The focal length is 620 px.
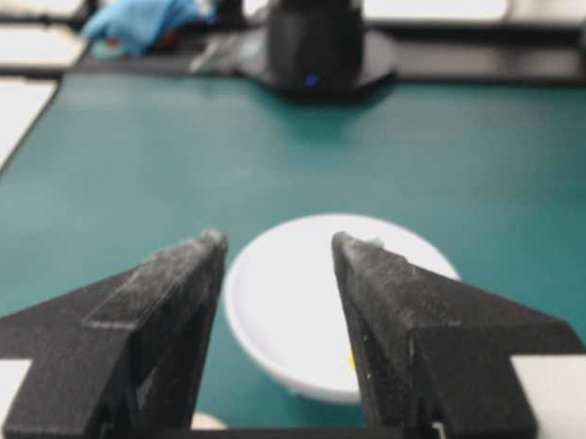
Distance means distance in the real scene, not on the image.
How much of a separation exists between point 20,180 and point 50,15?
1.454ft

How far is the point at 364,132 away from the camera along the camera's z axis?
69.0 centimetres

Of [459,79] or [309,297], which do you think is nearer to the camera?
[309,297]

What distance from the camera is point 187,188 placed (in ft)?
1.95

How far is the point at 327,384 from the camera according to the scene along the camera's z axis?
1.103 ft

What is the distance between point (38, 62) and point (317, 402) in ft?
2.09

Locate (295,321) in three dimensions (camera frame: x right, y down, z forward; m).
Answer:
(0.002, 0.073, 0.440)

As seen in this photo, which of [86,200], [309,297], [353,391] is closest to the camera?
[353,391]

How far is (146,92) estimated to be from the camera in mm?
753

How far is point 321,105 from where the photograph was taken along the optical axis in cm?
73.7

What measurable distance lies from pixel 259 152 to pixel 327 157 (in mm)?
72

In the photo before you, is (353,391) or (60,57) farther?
(60,57)

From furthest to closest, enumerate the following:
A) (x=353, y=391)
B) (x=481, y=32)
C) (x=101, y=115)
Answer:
(x=481, y=32)
(x=101, y=115)
(x=353, y=391)

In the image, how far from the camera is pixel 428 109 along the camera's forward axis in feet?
2.42

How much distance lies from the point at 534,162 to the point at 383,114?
0.582 ft

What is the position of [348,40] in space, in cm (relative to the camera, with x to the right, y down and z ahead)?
(6.7, -21.6, 74.8)

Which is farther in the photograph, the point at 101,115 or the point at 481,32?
the point at 481,32

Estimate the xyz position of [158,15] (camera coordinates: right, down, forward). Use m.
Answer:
(-0.181, -0.274, 0.833)

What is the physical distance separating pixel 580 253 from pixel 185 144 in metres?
0.40

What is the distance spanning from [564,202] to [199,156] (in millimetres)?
364

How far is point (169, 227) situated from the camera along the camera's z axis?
54.8 centimetres

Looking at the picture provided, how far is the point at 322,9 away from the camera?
71.3cm

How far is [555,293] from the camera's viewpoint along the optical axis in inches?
19.53
